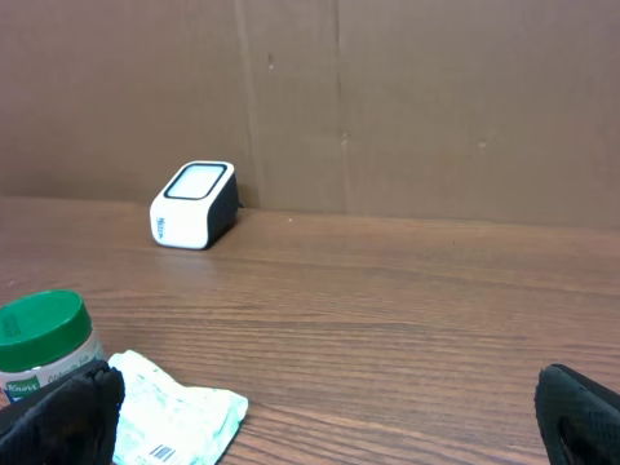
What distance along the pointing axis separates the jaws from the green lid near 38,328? That'd be 13.7 cm.
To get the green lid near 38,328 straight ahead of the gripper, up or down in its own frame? It's down.
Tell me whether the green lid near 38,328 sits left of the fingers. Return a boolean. true
